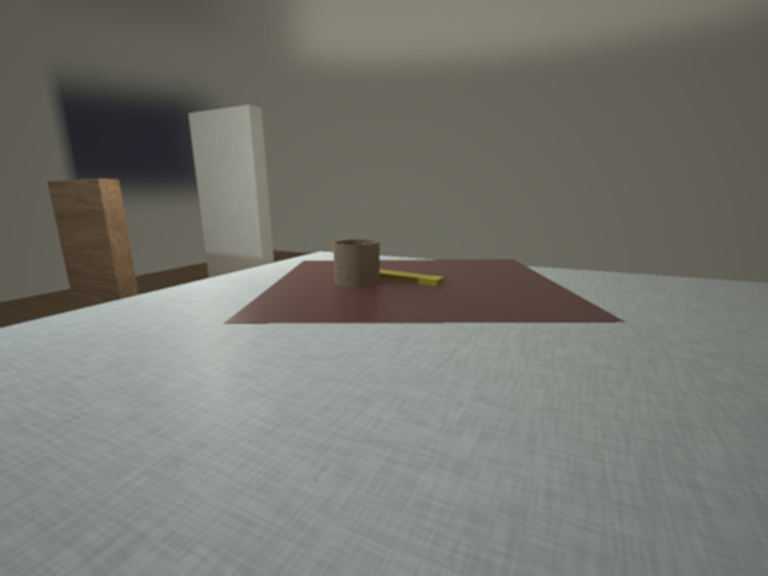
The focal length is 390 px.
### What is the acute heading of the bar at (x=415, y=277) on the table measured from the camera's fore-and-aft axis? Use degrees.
57

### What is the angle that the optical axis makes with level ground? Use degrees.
14

